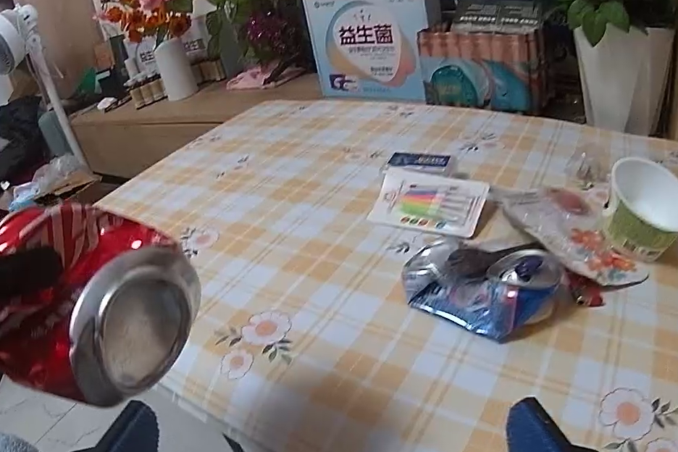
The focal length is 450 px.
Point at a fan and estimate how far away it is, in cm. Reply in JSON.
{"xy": [2, 37], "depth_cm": 106.0}
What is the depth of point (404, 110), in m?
0.69
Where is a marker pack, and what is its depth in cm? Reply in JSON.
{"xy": [432, 197], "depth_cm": 41.4}
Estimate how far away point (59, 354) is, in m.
0.14
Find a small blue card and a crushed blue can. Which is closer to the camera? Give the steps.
Small blue card: at (419, 159), depth: about 47.2 cm
Crushed blue can: at (487, 290), depth: about 30.8 cm
Comparison: 30.8 < 47.2
Closer: crushed blue can
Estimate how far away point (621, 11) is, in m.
0.39
